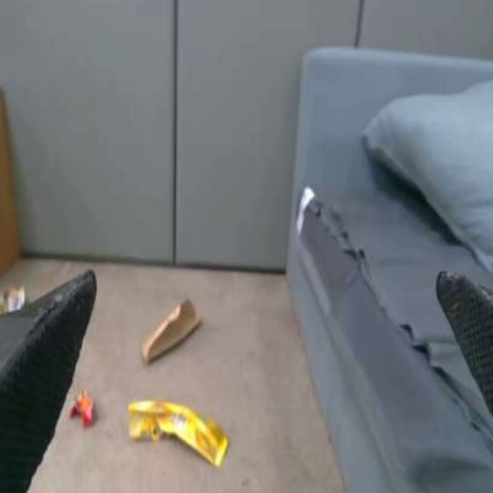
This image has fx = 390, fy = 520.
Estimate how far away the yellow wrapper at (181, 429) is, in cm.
71.0
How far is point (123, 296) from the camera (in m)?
1.172
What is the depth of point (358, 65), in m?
1.085
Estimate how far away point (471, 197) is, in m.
0.681
